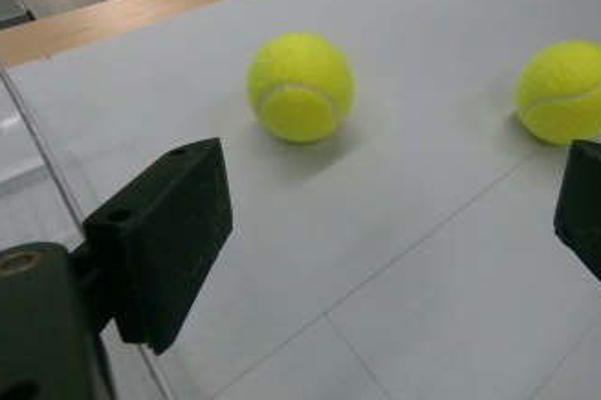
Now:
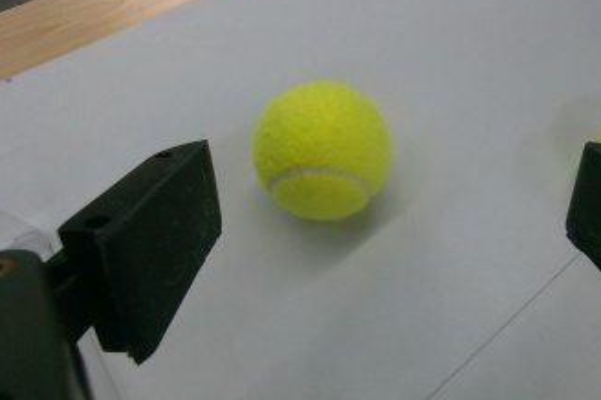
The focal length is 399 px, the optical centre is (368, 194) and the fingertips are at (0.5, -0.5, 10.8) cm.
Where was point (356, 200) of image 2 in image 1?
[326, 115]
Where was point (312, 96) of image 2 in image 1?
[293, 37]
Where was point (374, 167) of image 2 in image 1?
[340, 89]
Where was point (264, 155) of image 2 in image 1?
[255, 78]
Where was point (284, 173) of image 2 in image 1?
[270, 88]
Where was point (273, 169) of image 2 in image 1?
[262, 87]
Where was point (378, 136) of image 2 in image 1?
[343, 67]
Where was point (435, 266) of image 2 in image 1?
[392, 180]
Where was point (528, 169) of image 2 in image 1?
[466, 118]
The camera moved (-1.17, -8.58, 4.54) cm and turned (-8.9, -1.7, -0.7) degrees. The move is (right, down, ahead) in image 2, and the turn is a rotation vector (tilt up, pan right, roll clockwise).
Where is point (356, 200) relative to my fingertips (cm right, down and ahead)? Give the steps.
Same point in image 1: (326, 115)
Lens distortion: small
With the camera's turn undone = (326, 115) rotated by (8.9, 1.7, 0.7) degrees = (338, 48)
Parallax in y = 48 − 200 = -152 px
Pixels from centre = 48 − 194 = -146 px
Depth = (focal length × move down − pixels from centre × move ahead) / parallax = (399 × (-8.58) − (-146) × 4.54) / (-152) = (-3423.42 − (-662.84)) / (-152) = -2760.58 / (-152) = 18.2 cm
Right of the camera = (x − centre x) × depth / focal length = (356 − 368) × 18.2 / 399 = -0.5 cm
Down from the camera = (y − centre y) × depth / focal length = (200 − 194) × 18.2 / 399 = 0.3 cm
Offset = (right, down, depth) − fingertips = (-0.5, 0.3, 18.2) − (0.5, -0.5, 10.8) = (-1.0, 0.8, 7.4) cm
Would closing now pinch that exact spot? no
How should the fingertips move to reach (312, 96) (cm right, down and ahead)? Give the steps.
Same point in image 1: (293, 37)
Lens distortion: small
With the camera's turn undone = (293, 37) rotated by (8.9, 1.7, 0.7) degrees = (302, -40)
Parallax in y = -40 − 96 = -136 px
Pixels from centre = -40 − 194 = -234 px
Depth = (focal length × move down − pixels from centre × move ahead) / parallax = (399 × (-8.58) − (-234) × 4.54) / (-136) = (-3423.42 − (-1062.36)) / (-136) = -2361.06 / (-136) = 17.4 cm
Right of the camera = (x − centre x) × depth / focal length = (312 − 368) × 17.4 / 399 = -2.4 cm
Down from the camera = (y − centre y) × depth / focal length = (96 − 194) × 17.4 / 399 = -4.3 cm
Offset = (right, down, depth) − fingertips = (-2.4, -4.3, 17.4) − (0.5, -0.5, 10.8) = (-2.9, -3.8, 6.6) cm
Would closing now pinch that exact spot? no
